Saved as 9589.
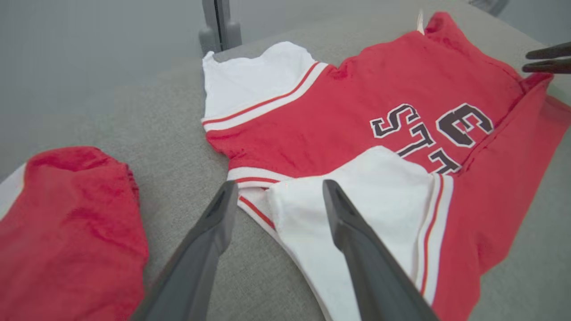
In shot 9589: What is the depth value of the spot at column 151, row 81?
24.3 cm

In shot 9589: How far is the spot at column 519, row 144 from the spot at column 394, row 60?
16.5 cm

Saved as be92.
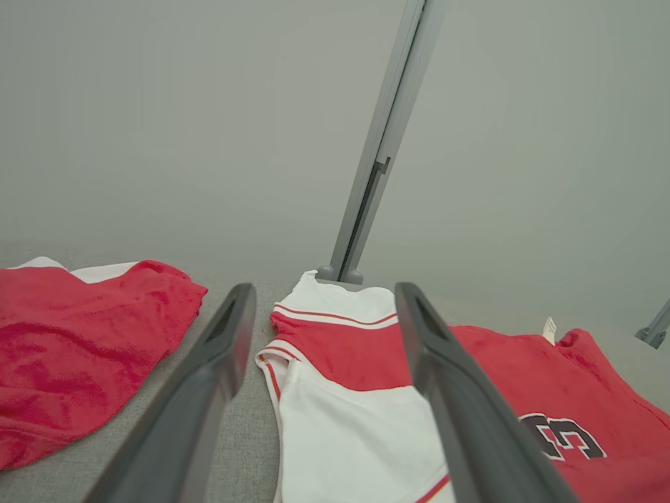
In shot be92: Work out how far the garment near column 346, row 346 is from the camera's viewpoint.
31.5 cm

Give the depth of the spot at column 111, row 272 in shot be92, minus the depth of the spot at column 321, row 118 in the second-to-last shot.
9.3 cm

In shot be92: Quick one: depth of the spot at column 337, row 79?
63.9 cm

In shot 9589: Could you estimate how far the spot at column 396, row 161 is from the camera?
18.6 cm

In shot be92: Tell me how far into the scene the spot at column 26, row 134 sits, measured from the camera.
58.3 cm

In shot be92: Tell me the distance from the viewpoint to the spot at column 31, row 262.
27.3 cm

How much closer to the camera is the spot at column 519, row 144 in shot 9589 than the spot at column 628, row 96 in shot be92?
52.4 cm

